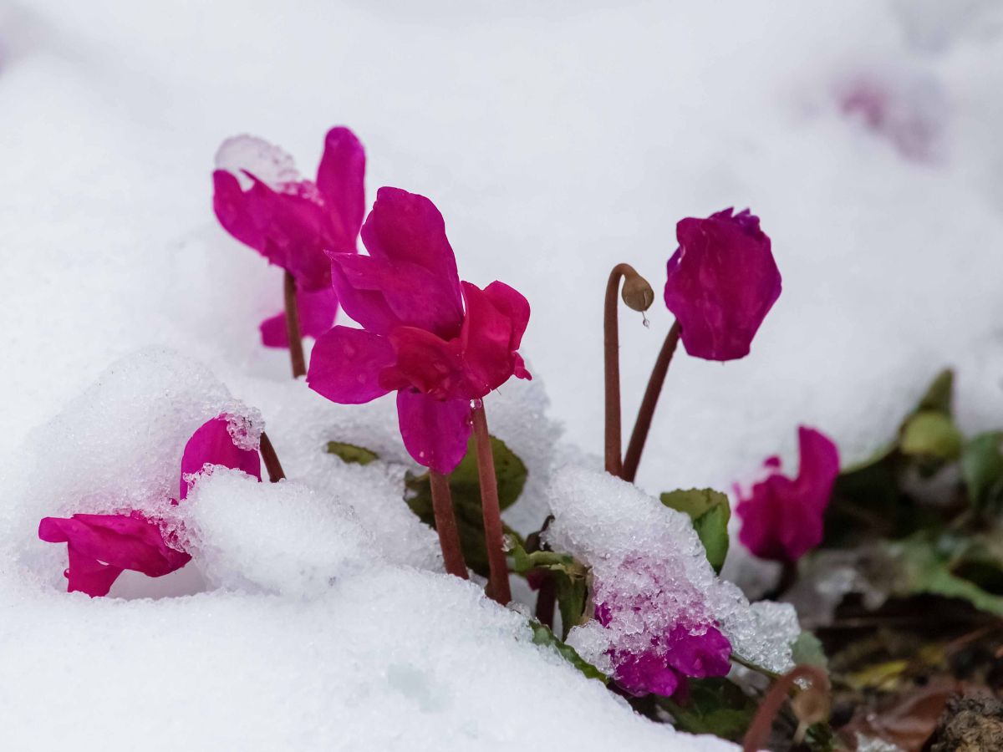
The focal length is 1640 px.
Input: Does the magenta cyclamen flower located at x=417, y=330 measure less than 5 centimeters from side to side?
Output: Yes
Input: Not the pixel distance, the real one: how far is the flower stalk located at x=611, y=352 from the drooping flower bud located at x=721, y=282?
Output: 1.7 centimeters
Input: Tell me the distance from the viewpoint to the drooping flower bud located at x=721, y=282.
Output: 19.5 centimeters
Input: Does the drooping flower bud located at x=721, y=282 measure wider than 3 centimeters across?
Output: No
